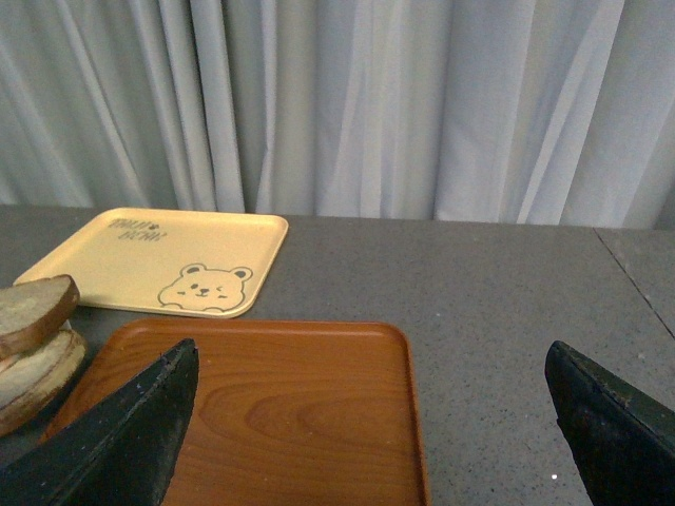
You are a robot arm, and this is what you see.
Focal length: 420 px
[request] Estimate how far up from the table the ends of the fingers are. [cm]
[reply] The tips are 24.2 cm up.
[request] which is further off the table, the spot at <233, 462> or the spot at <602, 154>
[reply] The spot at <602, 154> is higher.
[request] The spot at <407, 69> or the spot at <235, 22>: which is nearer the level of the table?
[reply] The spot at <407, 69> is lower.
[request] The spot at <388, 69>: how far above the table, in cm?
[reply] It's 21.9 cm up.
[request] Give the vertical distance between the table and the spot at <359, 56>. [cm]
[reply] Its height is 23.8 cm.
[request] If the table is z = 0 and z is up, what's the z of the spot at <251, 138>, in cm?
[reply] Its height is 12.2 cm.
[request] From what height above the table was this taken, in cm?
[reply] It's 31.7 cm up.
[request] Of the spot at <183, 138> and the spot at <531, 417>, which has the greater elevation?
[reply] The spot at <183, 138> is higher.
